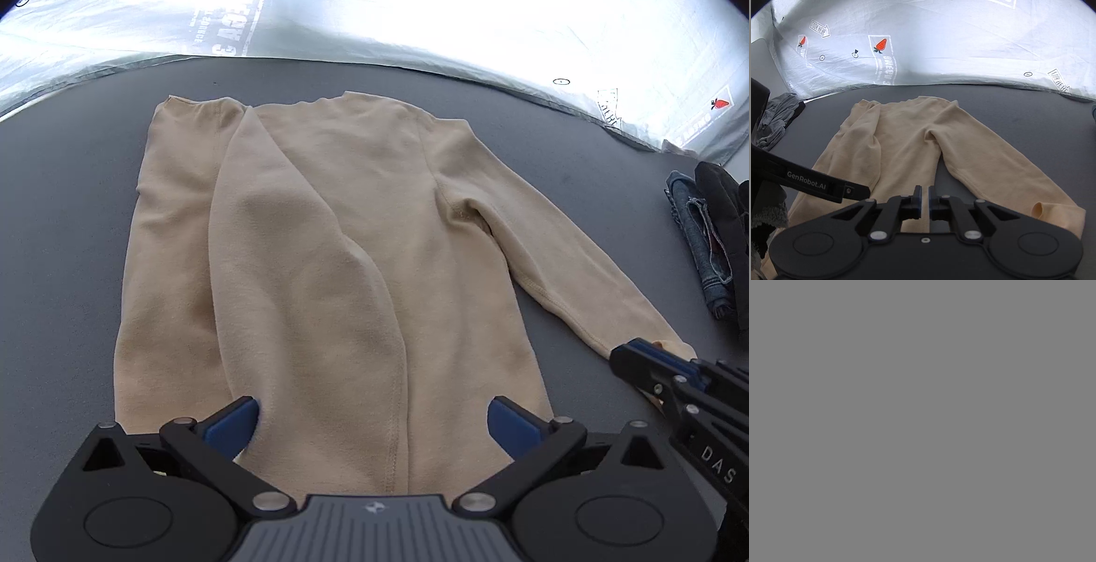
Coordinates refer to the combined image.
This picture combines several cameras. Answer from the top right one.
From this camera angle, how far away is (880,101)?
0.465 m

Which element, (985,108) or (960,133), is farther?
(985,108)

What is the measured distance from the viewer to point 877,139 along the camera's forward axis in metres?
0.319

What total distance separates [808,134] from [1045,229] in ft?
1.844

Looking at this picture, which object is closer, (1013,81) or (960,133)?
(960,133)

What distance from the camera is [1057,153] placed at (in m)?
0.234

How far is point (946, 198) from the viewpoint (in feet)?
0.316

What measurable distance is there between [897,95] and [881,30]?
220mm

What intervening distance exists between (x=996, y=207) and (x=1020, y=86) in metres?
0.487

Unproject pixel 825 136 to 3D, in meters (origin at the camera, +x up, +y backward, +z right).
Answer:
(0.034, -0.376, -0.280)

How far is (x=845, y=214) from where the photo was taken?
0.072 m

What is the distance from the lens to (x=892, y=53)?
0.436m

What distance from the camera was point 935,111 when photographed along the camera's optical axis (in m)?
0.364

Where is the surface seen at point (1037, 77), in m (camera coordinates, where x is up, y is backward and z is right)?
(0.227, -0.379, 0.346)

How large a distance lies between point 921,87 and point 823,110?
38.5cm

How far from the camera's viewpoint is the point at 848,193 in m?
0.138

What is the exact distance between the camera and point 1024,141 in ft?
0.877

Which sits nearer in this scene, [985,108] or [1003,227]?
[1003,227]

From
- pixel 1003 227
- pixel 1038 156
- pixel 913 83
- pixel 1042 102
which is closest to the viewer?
pixel 1003 227

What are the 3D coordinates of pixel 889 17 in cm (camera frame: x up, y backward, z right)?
(37.4, -33.1, -10.7)

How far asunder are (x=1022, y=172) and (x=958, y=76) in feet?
1.203

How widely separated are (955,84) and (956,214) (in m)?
0.471

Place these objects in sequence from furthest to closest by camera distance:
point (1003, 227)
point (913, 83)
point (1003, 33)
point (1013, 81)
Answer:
point (913, 83) > point (1013, 81) > point (1003, 33) > point (1003, 227)
